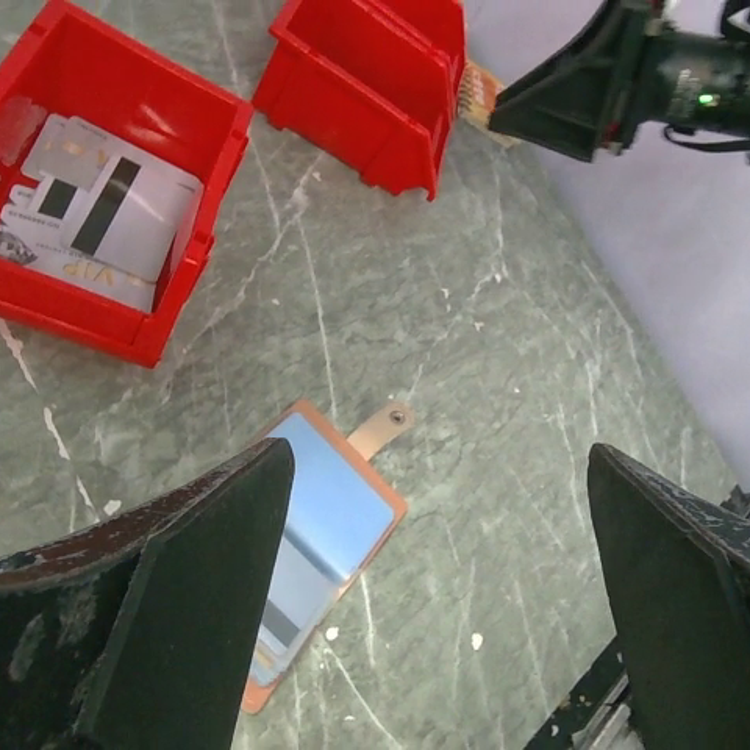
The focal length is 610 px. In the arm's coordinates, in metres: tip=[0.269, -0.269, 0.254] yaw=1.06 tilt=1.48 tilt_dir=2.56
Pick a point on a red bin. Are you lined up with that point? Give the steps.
Red bin: pixel (72, 66)
Where the gripper would land, going straight down: (187, 625)
Error right in the picture ≈ -0.153 m
Error up in the picture ≈ 0.292 m
Picture right, in the arm's axes = (cos(yaw), sin(yaw)) = (cos(1.06), sin(1.06)) = (0.489, 0.872)
Picture up, in the arm's axes = (-sin(yaw), cos(yaw)) = (-0.872, 0.489)
Move = error right * picture right + error up * picture up = -0.153 * (0.489, 0.872) + 0.292 * (-0.872, 0.489) = (-0.329, 0.009) m
Target = tip + move = (0.269, -0.269) + (-0.329, 0.009) = (-0.060, -0.260) m
Length of the move = sqrt((-0.329)^2 + 0.009^2) = 0.329 m
Lined up (within 0.02 m)? 0.329 >= 0.02, so no
